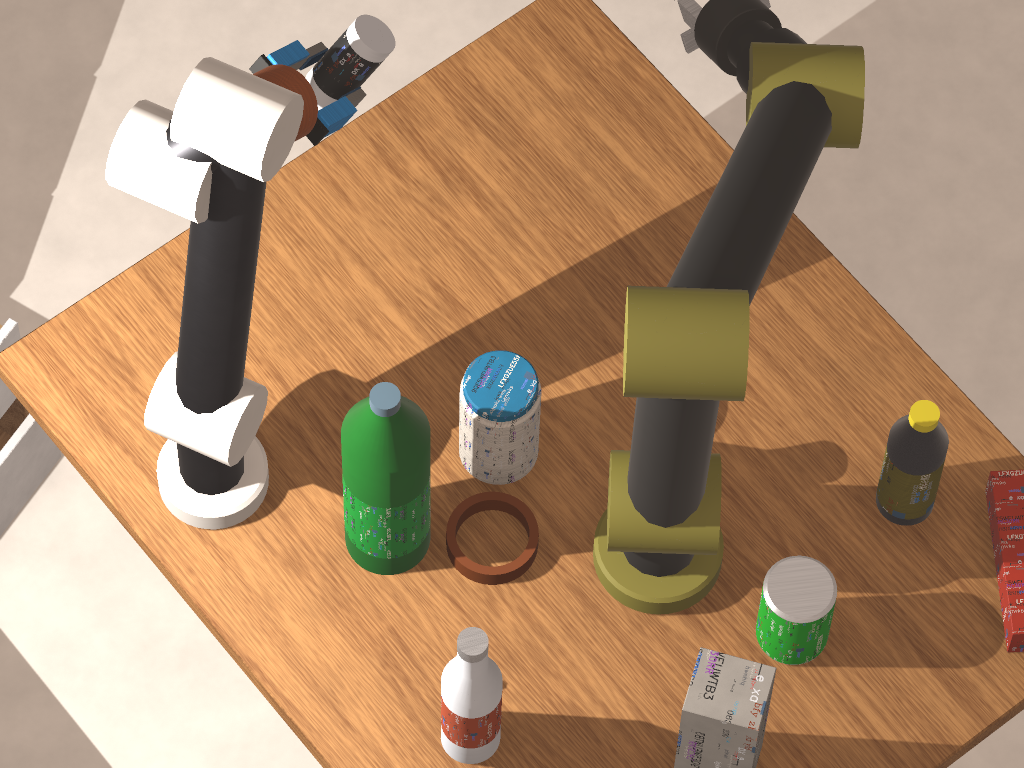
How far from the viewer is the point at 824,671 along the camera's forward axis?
4156mm

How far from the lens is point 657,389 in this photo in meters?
3.706

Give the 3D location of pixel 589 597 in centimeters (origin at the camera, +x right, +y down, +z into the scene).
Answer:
(7.9, 21.8, 419.0)

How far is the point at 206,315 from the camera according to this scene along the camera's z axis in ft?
12.950

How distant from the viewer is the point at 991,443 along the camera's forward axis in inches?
168.56

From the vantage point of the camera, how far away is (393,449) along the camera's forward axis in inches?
156.59

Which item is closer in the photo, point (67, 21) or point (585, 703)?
point (585, 703)

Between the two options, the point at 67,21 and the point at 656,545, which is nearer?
the point at 656,545

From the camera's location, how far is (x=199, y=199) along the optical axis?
3.800 metres

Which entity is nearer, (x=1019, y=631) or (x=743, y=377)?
(x=743, y=377)

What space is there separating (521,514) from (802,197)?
1.181 m

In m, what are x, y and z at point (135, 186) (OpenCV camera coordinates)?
(-0.351, -0.184, 3.815)

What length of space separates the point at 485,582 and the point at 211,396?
0.364 meters

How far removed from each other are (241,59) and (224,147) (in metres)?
1.612

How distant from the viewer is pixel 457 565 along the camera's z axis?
4191 millimetres

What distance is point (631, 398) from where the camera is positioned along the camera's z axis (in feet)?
14.103

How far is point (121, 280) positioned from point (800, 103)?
0.811 metres
